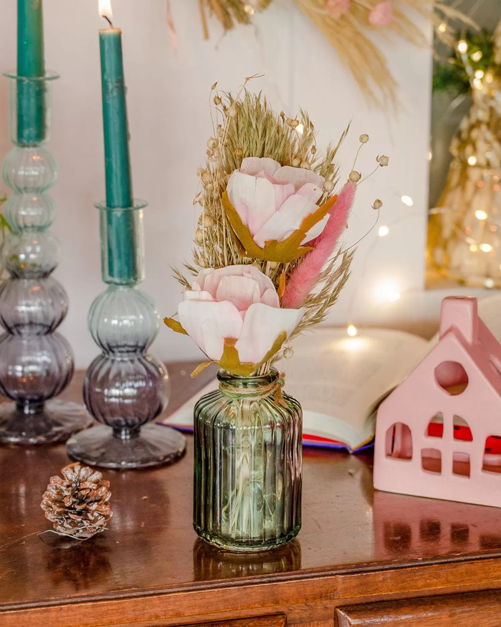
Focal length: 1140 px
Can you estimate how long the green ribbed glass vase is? around 110mm
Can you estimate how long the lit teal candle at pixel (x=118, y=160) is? around 188mm
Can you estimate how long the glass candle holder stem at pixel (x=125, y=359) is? around 198mm
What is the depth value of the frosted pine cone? around 742mm
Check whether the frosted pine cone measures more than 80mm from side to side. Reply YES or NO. NO
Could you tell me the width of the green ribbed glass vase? around 68mm
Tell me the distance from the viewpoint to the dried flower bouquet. around 682mm
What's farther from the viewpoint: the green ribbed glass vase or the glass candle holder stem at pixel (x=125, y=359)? the glass candle holder stem
